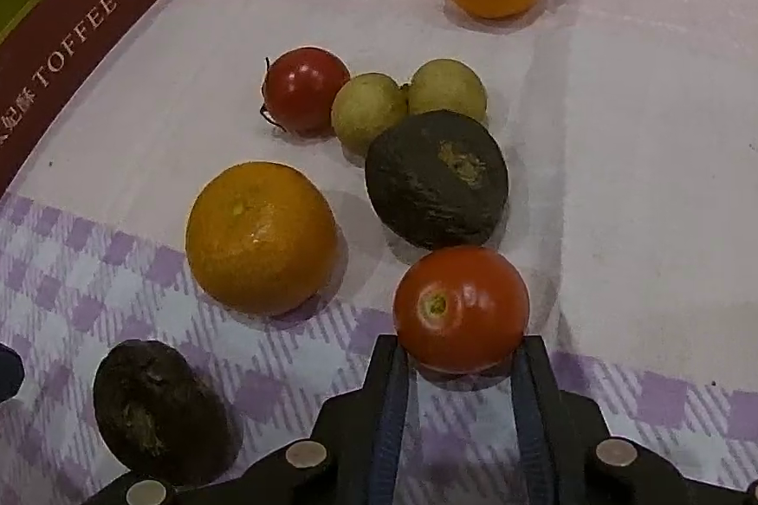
A vertical line sweeps across the photo from left to right. Which does it reach last, the red tomato at [463, 301] or the dark fruit at [159, 419]? Answer: the red tomato
If the red tomato at [463, 301] should be pushed toward the dark fruit at [159, 419], do the fingers go on its right or left side in the camera image? Answer: right
Suppose the image is mirrored top-to-bottom; is the dark fruit at [159, 419] then positioned higher in it than the red tomato at [463, 301]? Answer: yes
